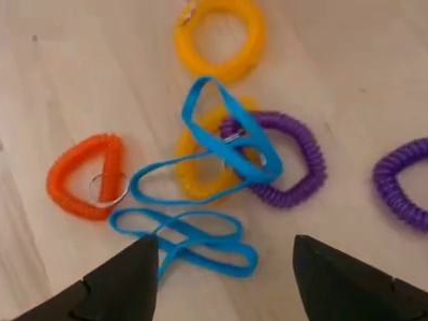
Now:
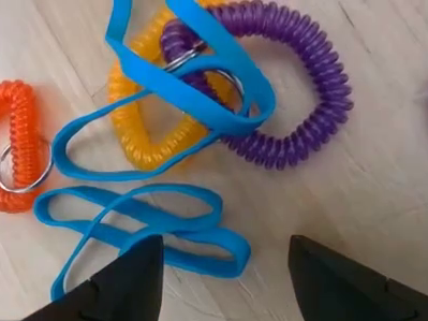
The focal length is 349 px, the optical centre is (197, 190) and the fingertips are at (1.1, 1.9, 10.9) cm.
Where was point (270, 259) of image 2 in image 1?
[270, 268]
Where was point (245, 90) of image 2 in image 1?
[266, 160]
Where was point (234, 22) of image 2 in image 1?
[262, 120]
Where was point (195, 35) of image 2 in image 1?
[240, 125]
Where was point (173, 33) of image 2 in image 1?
[228, 123]
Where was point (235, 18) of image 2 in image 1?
[263, 119]
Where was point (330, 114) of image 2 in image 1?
[315, 180]
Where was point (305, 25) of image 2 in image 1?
[303, 128]
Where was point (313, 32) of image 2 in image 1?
[308, 133]
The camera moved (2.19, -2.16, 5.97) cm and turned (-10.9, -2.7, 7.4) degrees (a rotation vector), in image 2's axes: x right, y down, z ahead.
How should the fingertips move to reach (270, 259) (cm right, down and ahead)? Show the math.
Same point in image 1: (270, 268)
Lens distortion: small
Without the rotation = (270, 268) rotated by (10.9, 2.7, -7.4) degrees = (291, 190)
Shift in y = 190 − 259 = -69 px
Pixels from centre = 190 − 190 = 0 px
Depth = (focal length × move down − pixels from centre × move ahead) ÷ shift = (349 × (-2.16) − 0 × 5.97) ÷ (-69) = (-753.84 − 0) ÷ (-69) = -753.84 ÷ (-69) = 10.9 cm
Right of the camera = (x − centre x) × depth ÷ focal length = (270 − 197) × 10.9 ÷ 349 = 2.3 cm
Down from the camera = (y − centre y) × depth ÷ focal length = (259 − 190) × 10.9 ÷ 349 = 2.2 cm
From the fingertips = (right, down, depth) − fingertips = (2.3, 2.2, 10.9) − (1.1, 1.9, 10.9) = (1.2, 0.3, 0.0) cm
Is that point where the fingertips would close? yes
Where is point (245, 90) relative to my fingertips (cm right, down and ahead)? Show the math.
Same point in image 1: (266, 160)
Lens distortion: small
Without the rotation = (266, 160) rotated by (10.9, 2.7, -7.4) degrees = (277, 80)
Shift in x = 277 − 245 = 32 px
Pixels from centre = 277 − 197 = 80 px
Depth = (focal length × move right − pixels from centre × move ahead) ÷ shift = (349 × 2.19 − 80 × 5.97) ÷ 32 = (764.31 − 477.6) ÷ 32 = 286.71 ÷ 32 = 9.0 cm
Right of the camera = (x − centre x) × depth ÷ focal length = (245 − 197) × 9.0 ÷ 349 = 1.2 cm
Down from the camera = (y − centre y) × depth ÷ focal length = (90 − 190) × 9.0 ÷ 349 = -2.6 cm
From the fingertips = (right, down, depth) − fingertips = (1.2, -2.6, 9.0) − (1.1, 1.9, 10.9) = (0.1, -4.5, -1.9) cm
Is that point where the fingertips would close? no
